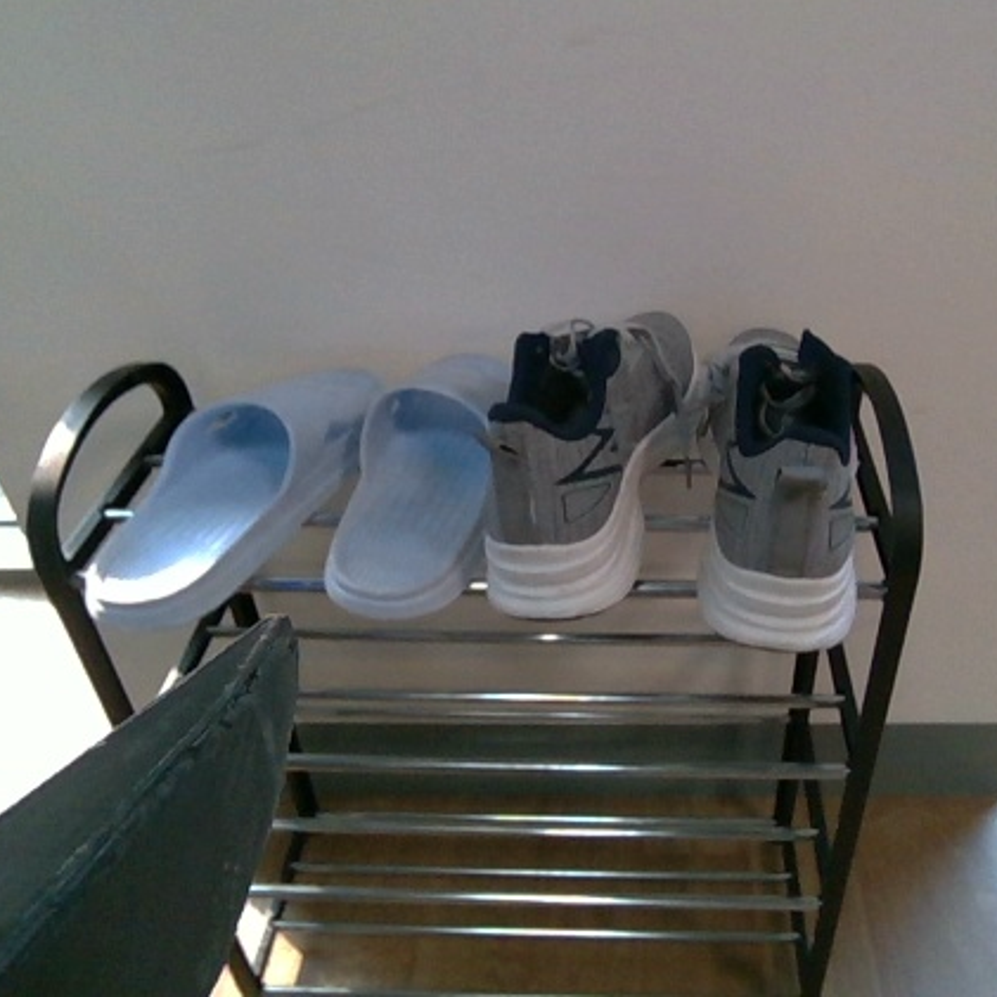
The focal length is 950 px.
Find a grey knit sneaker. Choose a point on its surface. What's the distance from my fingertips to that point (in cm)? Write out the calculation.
Where the fingertips would meet: pixel (686, 651), depth ≈ 10.0 cm
Grey knit sneaker: pixel (590, 417), depth ≈ 44.0 cm
Ahead = object depth - fingertip depth = 44.0 - 10.0 = 34.0 cm
Right of the fingertips ≈ -1.8 cm
Down from the fingertips ≈ -3.2 cm
Distance = √(ahead² + right² + down²) = √(34.0² + (-1.8)² + (-3.2)²) = 34.2 cm
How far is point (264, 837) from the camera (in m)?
0.09
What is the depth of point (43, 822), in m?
0.07
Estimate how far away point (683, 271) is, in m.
0.62
